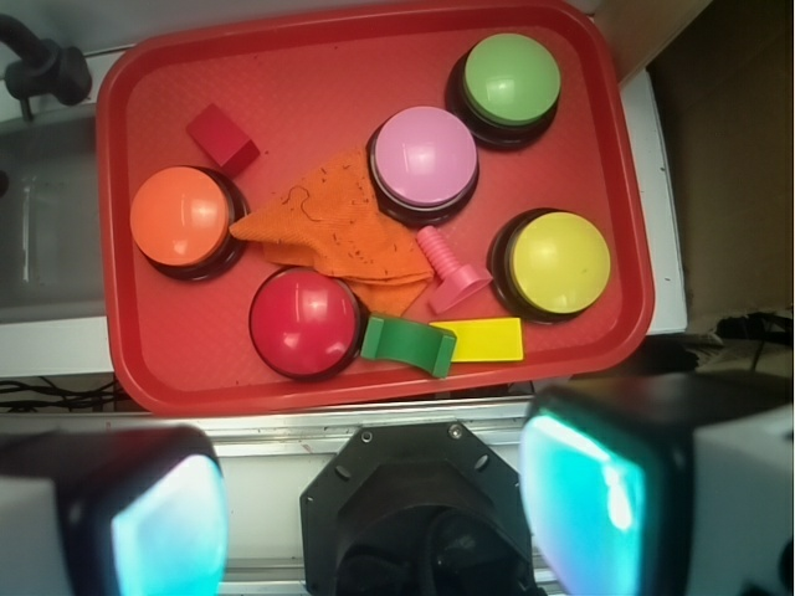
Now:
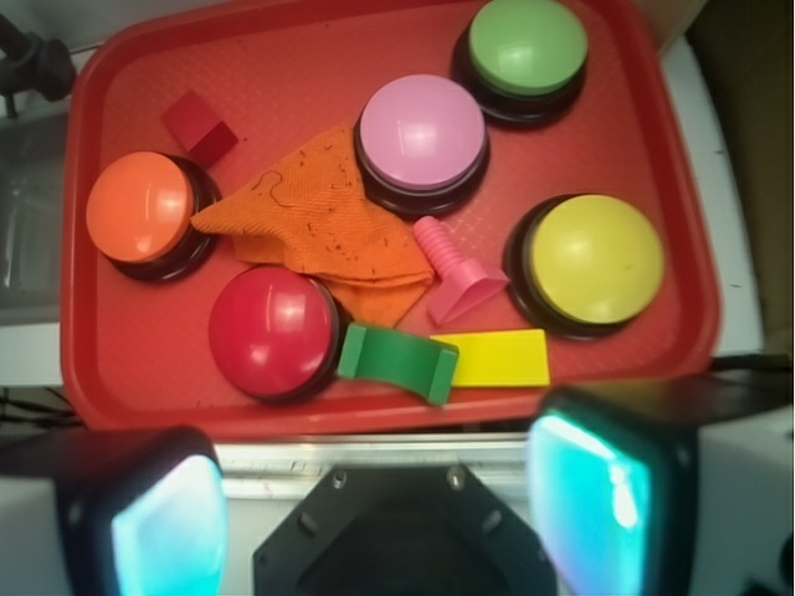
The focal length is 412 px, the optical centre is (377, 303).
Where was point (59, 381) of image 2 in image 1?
[107, 368]
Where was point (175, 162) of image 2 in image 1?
[210, 175]
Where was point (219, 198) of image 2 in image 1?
[248, 207]
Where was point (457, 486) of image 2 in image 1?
[456, 437]
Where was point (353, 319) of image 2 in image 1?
[369, 311]
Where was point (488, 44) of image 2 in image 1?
[479, 77]
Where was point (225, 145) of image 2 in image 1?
[250, 159]
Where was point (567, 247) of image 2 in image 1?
[538, 253]
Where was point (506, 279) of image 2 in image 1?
[490, 277]
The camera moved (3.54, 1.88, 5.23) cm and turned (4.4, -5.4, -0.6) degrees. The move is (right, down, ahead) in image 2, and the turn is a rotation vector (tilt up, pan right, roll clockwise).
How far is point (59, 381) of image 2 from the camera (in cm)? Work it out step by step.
Same point in image 1: (107, 368)
Lens distortion: too large to triangulate
Depth by eye ≈ 25.6 cm
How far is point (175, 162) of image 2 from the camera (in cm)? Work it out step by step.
Same point in image 1: (210, 175)
Lens distortion: small
Corrected for the turn = (210, 175) rotated by (-4.4, 5.4, 0.6) degrees = (258, 211)
Shift in x = 258 - 175 = 83 px
Pixels from centre = 258 - 377 = -119 px
Depth = (focal length * move right - pixels from centre * move ahead) / shift = (412 * 3.54 - (-119) * 5.23) / 83 = (1458.48 - (-622.37)) / 83 = 2080.85 / 83 = 25.1 cm
